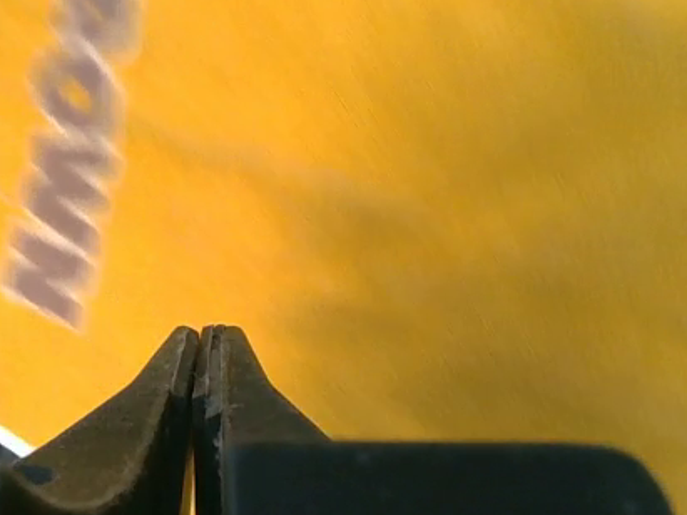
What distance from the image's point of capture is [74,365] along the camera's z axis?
0.25 metres

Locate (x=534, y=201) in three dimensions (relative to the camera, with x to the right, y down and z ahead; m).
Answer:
(0.044, -0.013, 0.176)

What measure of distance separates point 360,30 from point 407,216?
50 millimetres

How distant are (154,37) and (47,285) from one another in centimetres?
9.8

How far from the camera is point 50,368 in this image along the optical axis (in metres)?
0.25

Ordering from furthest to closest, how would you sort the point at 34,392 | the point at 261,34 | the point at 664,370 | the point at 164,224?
the point at 34,392, the point at 164,224, the point at 261,34, the point at 664,370

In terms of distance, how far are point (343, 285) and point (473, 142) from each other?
0.166ft

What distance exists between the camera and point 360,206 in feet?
0.64

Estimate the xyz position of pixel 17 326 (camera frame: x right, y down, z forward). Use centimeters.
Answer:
(-12.3, 2.6, 26.0)

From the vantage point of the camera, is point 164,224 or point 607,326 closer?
point 607,326

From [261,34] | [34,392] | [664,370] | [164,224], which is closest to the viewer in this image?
[664,370]

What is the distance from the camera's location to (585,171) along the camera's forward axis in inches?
6.74

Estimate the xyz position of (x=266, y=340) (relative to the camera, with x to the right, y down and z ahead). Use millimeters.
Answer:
(-23, 24, 212)

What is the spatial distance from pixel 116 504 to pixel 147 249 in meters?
0.18

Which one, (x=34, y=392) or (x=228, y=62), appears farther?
(x=34, y=392)

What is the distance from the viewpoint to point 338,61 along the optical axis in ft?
0.64

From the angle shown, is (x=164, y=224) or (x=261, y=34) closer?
(x=261, y=34)

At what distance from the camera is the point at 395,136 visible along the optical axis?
190 mm

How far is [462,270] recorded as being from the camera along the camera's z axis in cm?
18.6

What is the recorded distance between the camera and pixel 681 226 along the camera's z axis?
164 millimetres

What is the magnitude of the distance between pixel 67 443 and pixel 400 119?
130 mm

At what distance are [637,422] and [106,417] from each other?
12.6 centimetres

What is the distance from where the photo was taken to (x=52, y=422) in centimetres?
25.6
